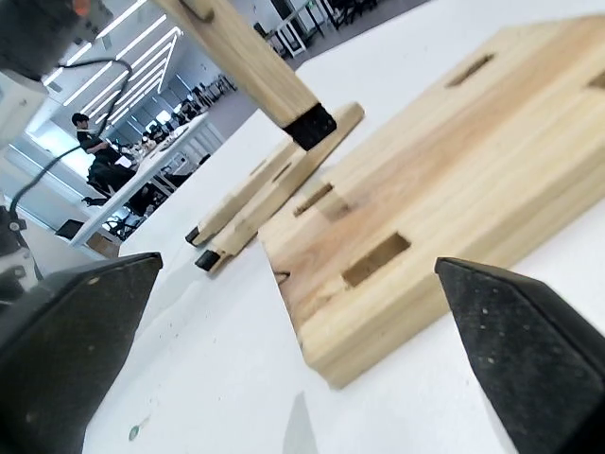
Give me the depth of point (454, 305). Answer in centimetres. approximately 8.4 centimetres
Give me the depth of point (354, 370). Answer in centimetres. approximately 12.3 centimetres
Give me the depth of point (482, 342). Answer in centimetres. approximately 7.3 centimetres
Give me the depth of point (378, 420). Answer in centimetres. approximately 10.9 centimetres
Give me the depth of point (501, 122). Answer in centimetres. approximately 14.5 centimetres
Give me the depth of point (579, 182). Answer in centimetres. approximately 10.8 centimetres
